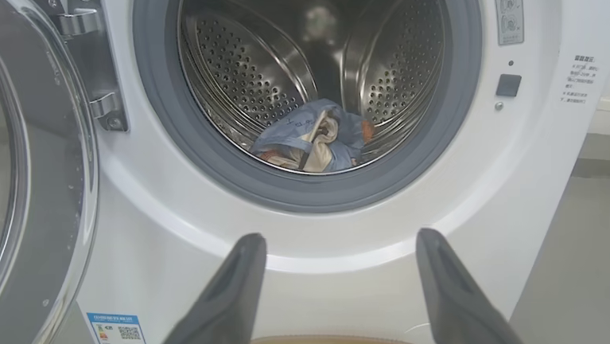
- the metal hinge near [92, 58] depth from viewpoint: 38.5 cm
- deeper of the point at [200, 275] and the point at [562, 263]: the point at [562, 263]
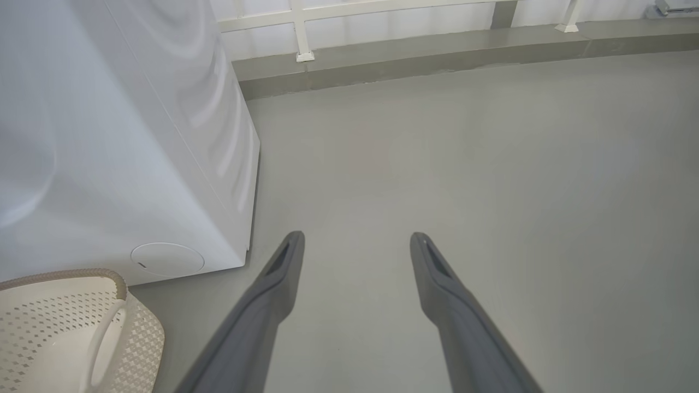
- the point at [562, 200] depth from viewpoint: 59.0 cm
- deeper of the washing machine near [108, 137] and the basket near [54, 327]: the basket
